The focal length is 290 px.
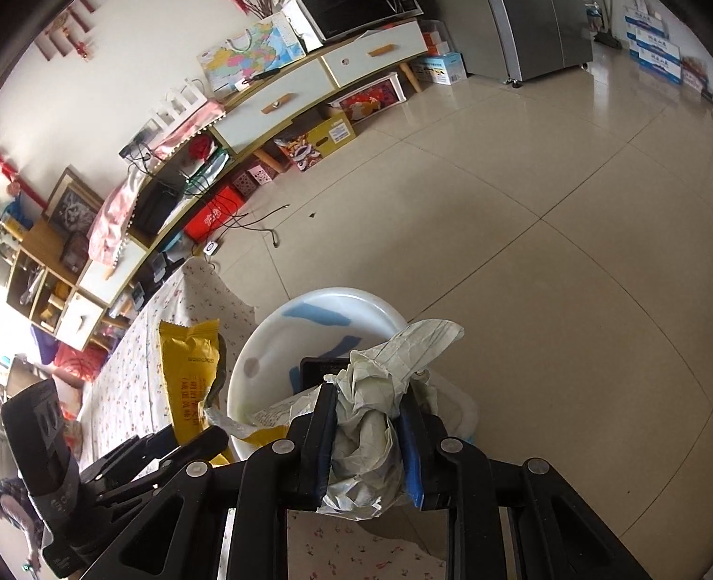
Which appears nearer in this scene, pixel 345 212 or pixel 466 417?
pixel 466 417

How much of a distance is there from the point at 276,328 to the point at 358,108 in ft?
3.84

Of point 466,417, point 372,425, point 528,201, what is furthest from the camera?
point 528,201

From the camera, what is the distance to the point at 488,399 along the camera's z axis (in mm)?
424

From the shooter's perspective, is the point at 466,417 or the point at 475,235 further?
the point at 475,235

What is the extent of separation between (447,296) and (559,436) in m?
0.34

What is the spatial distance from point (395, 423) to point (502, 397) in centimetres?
41.4

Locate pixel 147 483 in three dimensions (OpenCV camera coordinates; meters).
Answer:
(-0.119, 0.102, 0.101)

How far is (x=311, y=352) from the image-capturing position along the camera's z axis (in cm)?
32.9

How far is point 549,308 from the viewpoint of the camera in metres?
0.45

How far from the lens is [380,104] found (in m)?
1.11

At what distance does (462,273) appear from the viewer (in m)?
0.57

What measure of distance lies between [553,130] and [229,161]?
1159 millimetres

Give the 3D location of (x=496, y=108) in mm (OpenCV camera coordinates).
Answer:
(516, -708, 852)

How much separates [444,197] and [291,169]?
0.73 meters

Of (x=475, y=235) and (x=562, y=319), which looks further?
(x=475, y=235)

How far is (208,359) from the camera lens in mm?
207

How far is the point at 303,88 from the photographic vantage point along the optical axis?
90.8cm

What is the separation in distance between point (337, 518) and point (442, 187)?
0.76 meters

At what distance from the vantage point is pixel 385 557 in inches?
8.60

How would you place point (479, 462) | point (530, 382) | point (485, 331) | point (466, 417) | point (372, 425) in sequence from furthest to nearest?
point (485, 331)
point (530, 382)
point (466, 417)
point (372, 425)
point (479, 462)

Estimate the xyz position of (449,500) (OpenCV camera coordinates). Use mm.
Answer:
(24, 53, 57)

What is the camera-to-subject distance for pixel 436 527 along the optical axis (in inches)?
13.29
